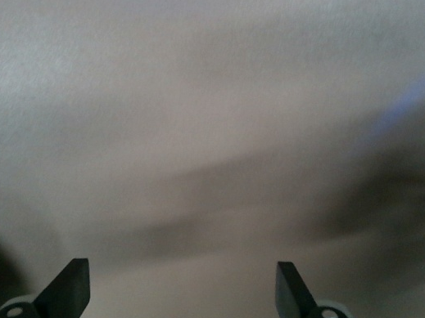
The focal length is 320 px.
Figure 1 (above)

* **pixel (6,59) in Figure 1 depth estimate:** 18.2 cm
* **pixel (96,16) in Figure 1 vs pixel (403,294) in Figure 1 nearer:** Pixel (96,16) in Figure 1
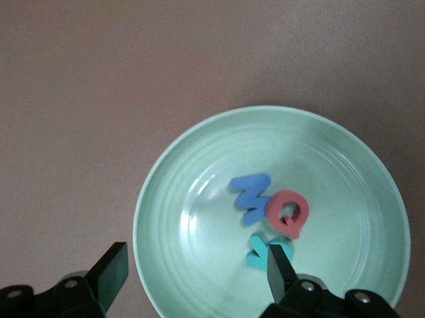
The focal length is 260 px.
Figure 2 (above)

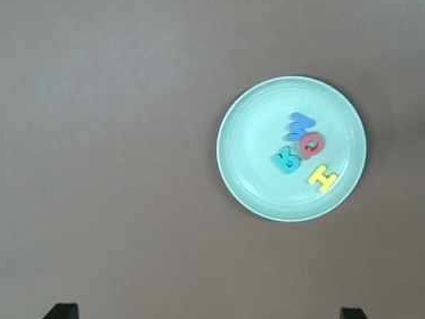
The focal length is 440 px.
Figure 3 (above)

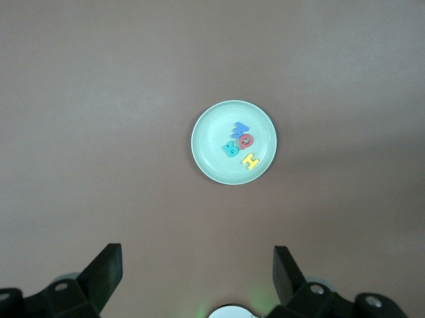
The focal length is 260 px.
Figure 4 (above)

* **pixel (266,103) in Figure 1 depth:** 20.0 cm
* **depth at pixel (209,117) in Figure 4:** 60.3 cm
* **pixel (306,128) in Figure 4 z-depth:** 62.1 cm
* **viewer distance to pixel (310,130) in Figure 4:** 62.2 cm
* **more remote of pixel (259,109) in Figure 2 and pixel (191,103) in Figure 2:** Pixel (191,103) in Figure 2
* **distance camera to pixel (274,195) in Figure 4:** 65.3 cm
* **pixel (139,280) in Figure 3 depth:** 68.1 cm
